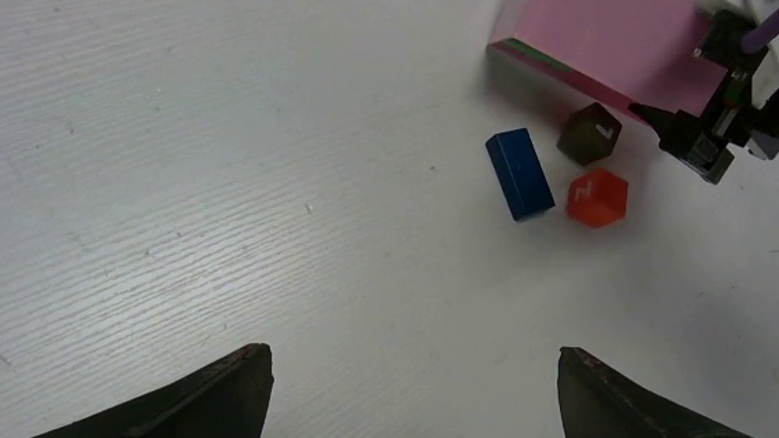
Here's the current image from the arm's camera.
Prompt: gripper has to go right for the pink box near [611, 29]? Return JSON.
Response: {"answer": true}

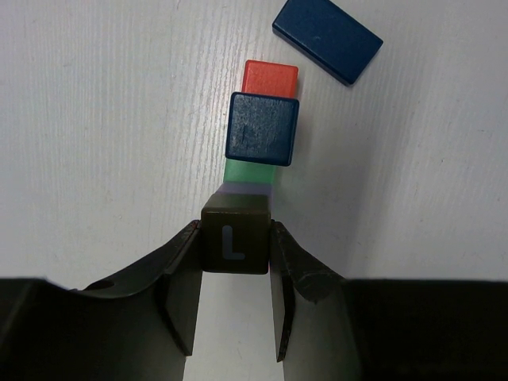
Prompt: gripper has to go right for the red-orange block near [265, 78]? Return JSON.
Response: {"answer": true}

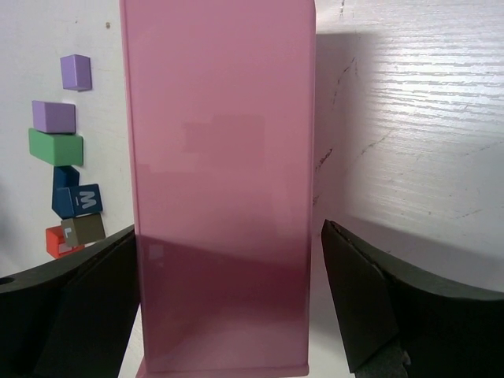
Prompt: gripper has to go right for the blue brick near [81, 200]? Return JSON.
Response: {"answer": false}

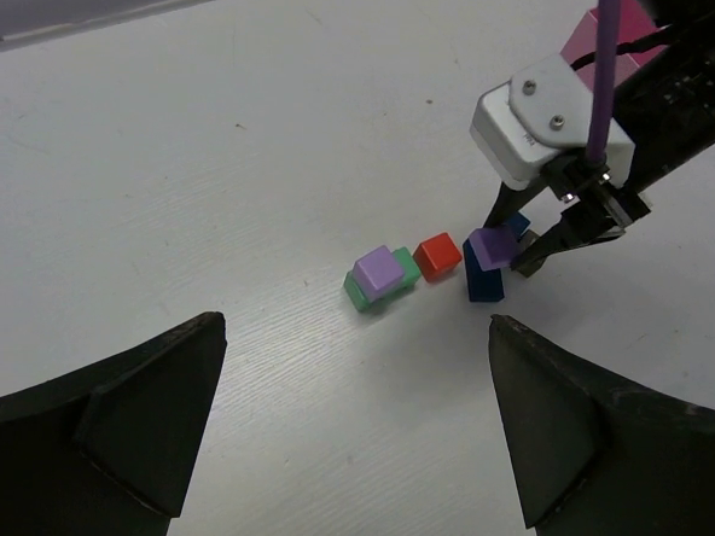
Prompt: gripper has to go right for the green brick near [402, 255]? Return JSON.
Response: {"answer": true}

